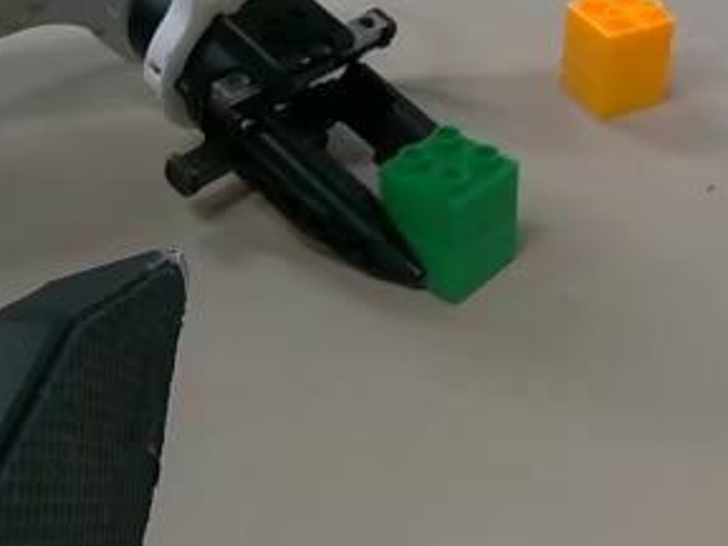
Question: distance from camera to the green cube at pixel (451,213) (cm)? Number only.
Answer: 28.9

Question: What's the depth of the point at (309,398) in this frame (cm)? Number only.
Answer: 27.9

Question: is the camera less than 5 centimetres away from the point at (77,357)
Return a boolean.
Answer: false

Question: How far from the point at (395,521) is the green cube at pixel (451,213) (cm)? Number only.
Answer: 8.9

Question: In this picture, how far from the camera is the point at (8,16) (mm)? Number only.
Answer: 343

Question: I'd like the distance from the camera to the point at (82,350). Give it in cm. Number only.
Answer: 7.9

